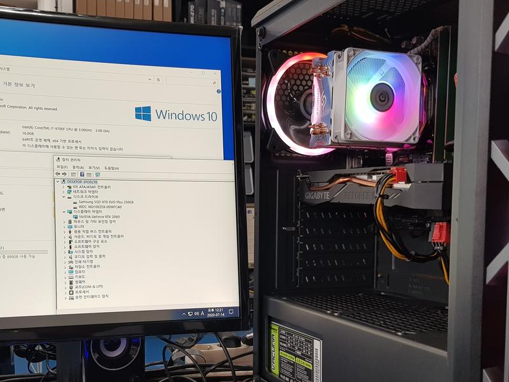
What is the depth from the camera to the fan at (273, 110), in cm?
73.9
